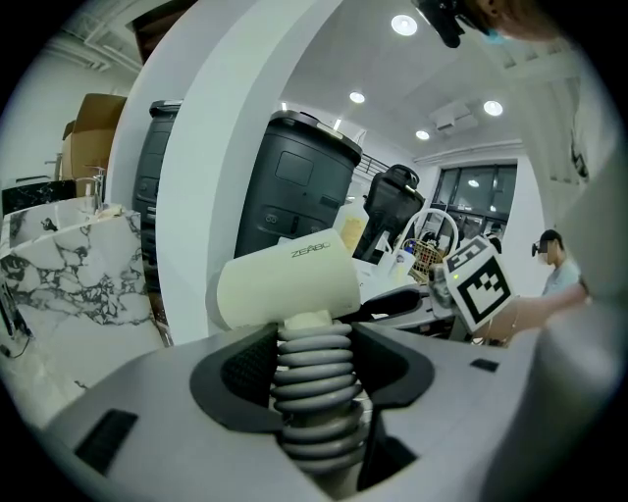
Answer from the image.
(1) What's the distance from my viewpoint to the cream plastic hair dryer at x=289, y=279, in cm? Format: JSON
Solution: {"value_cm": 10.0}
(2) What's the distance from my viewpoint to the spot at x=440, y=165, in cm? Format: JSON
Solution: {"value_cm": 445.2}
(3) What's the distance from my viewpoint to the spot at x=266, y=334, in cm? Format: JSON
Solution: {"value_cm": 8.7}
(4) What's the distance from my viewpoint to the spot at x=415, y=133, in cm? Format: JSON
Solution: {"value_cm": 393.7}
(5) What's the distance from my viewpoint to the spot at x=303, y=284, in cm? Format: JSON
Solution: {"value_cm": 10.0}
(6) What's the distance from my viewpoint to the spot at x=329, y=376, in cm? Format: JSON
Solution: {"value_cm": 7.7}
